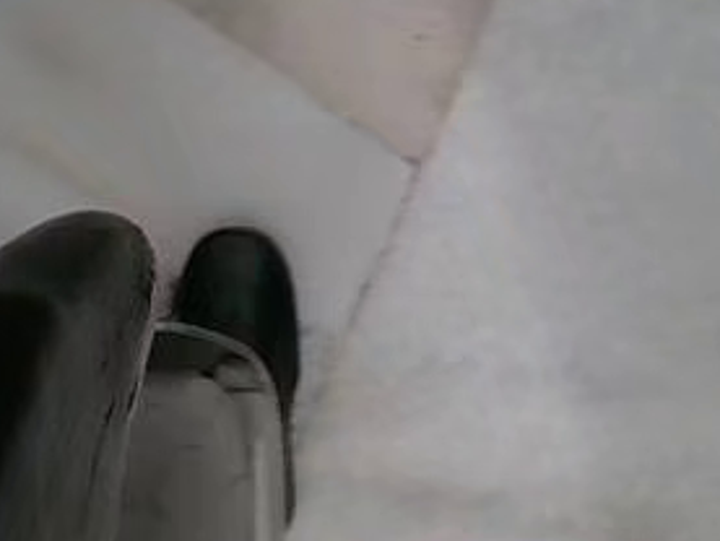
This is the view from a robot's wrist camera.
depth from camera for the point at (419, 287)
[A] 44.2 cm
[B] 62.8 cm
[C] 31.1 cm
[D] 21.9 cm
B
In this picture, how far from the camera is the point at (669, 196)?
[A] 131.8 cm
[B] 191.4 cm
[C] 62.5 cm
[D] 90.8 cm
C
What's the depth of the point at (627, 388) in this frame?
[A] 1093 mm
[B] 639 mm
B
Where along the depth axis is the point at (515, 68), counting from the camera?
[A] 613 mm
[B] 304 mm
A
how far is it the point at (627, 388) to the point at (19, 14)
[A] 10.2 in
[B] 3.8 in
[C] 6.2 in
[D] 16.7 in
D
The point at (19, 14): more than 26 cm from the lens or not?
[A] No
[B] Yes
B
